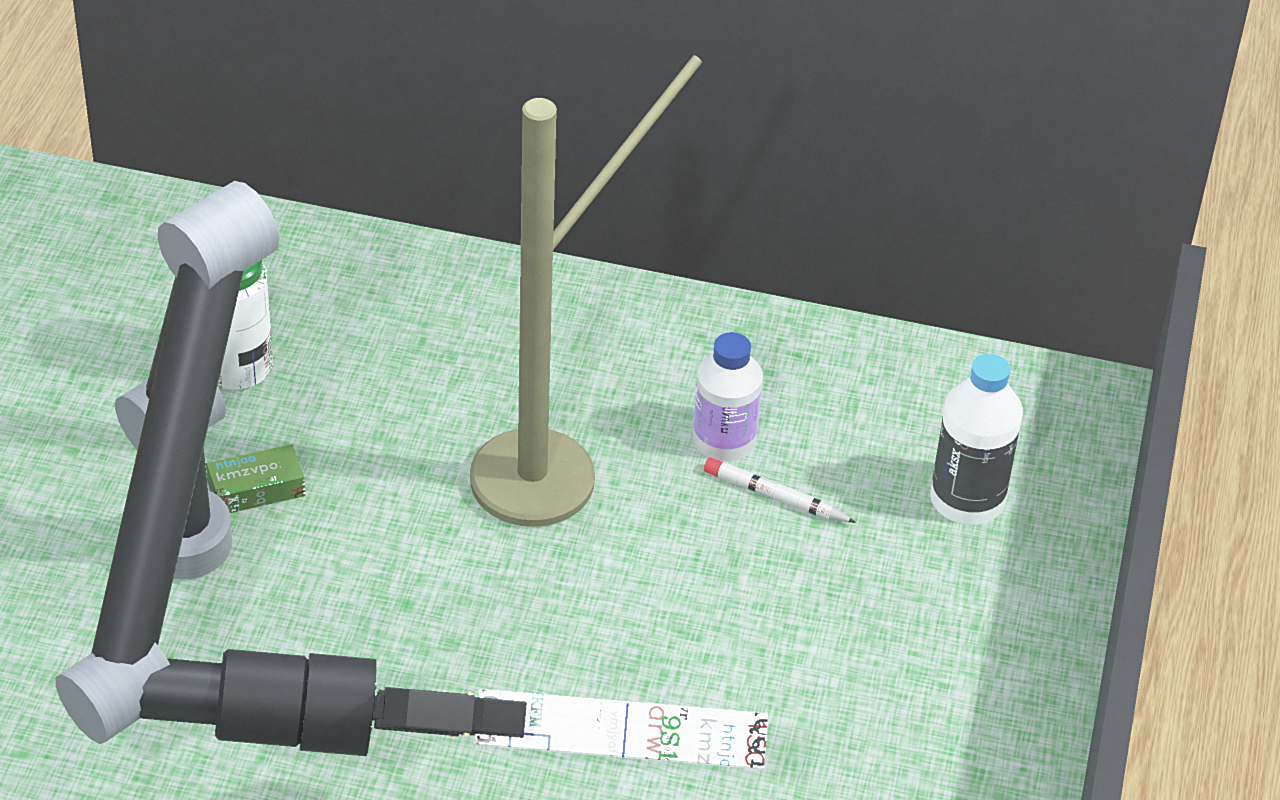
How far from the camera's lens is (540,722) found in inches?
80.00

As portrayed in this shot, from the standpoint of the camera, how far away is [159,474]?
1.984 meters

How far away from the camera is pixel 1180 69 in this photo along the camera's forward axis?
260.3cm

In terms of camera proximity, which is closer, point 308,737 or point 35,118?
point 308,737

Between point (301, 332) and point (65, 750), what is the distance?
468mm

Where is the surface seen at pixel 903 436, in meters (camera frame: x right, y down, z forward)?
(0.220, 0.030, 2.438)

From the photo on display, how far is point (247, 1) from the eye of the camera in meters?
2.809

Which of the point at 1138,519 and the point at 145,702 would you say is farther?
the point at 1138,519

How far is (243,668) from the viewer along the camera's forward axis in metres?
1.997

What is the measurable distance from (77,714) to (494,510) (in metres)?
0.456

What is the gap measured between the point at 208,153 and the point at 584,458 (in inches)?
29.94

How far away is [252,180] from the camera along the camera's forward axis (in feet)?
9.773

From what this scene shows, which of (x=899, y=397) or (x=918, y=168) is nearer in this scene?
(x=899, y=397)

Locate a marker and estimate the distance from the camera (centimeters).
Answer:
(774,490), 237.4 centimeters

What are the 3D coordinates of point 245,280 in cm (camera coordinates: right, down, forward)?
(-31.8, -9.6, 235.6)

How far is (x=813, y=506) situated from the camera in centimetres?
236.4

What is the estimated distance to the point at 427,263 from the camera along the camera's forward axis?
255.9 cm

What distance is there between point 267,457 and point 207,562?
11.3 centimetres
